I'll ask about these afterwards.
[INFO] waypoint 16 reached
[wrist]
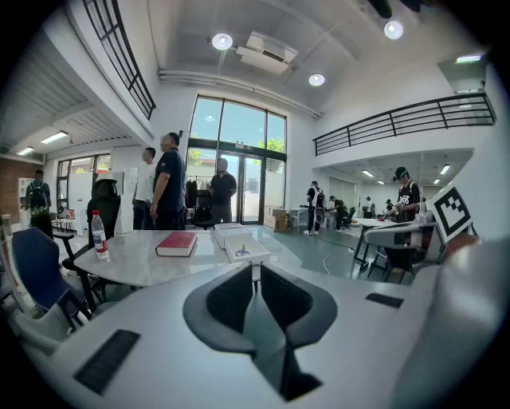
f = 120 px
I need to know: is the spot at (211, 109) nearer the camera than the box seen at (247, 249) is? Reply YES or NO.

NO

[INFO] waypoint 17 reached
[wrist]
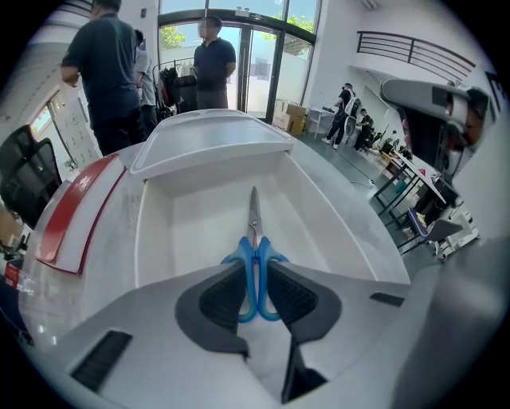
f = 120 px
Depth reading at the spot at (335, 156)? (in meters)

2.13 meters

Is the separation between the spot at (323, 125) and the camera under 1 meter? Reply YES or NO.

NO

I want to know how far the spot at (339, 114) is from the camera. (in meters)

1.89 meters

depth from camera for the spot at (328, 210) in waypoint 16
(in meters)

4.54 meters

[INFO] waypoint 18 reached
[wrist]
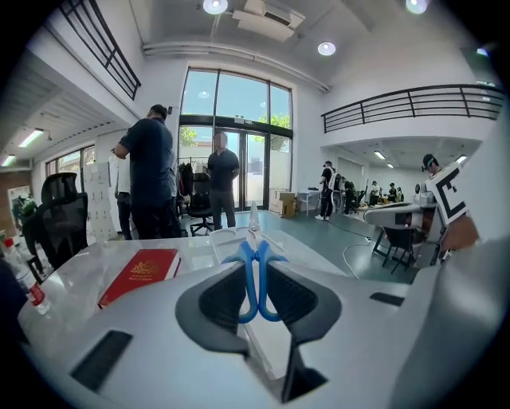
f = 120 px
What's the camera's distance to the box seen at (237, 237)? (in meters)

0.43 meters

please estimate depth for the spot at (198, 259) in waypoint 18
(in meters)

0.42 meters

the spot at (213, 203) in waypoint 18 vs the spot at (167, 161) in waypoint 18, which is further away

the spot at (213, 203) in waypoint 18

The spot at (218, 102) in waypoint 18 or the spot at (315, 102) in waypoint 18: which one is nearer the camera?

the spot at (218, 102) in waypoint 18

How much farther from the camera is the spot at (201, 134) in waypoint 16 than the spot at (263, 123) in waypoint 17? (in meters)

2.98 meters

